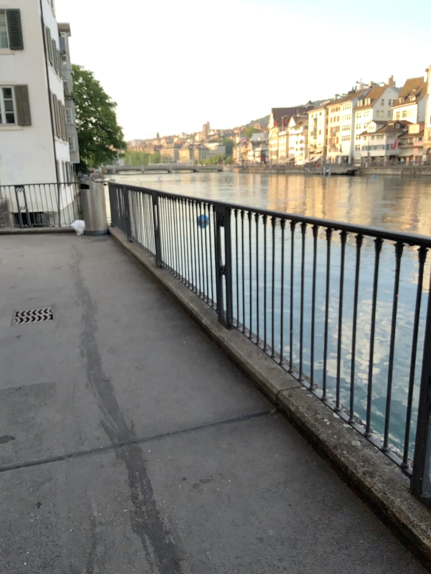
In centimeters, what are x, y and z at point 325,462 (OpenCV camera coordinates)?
(52, 85, 232)

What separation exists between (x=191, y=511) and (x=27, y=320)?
3.26 m

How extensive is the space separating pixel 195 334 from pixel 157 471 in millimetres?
1927

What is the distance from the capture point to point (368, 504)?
2.04 meters

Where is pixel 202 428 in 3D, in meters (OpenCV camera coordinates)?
(-0.08, 0.79, 2.66)

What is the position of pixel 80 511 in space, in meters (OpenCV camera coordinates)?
(-0.58, 0.96, 2.05)

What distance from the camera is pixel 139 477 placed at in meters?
2.26

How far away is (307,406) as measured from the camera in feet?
8.50

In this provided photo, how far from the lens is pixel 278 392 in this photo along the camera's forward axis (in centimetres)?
279

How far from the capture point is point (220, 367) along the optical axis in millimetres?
3457

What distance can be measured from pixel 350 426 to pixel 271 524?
0.64m

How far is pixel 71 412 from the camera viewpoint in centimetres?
287

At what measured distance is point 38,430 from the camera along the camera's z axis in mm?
2689

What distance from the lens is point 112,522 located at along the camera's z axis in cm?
198

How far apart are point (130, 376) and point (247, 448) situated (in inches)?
46.1

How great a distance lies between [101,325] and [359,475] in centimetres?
299

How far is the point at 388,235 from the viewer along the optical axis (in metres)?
1.87
